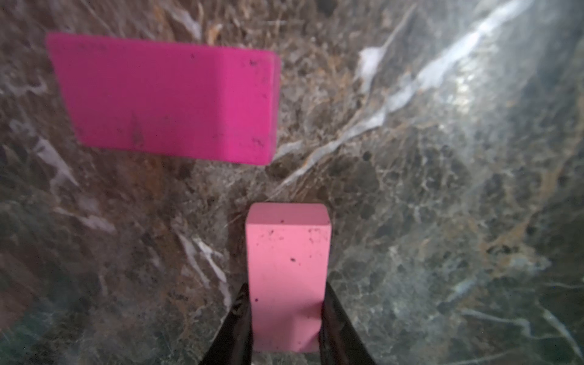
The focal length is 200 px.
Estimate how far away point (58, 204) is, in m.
0.093
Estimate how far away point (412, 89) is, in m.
0.063
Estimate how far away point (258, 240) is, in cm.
6.8
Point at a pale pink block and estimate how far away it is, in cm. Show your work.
Position in the image: (286, 228)
Opposite edges: (248, 277), (326, 278)
Apparent span = sqrt((326 - 248)^2 + (278 - 277)^2) = 78 px
Physical span: about 2.8 cm
Distance = focal length * physical span / apparent span = 200 * 2.8 / 78 = 7.2 cm
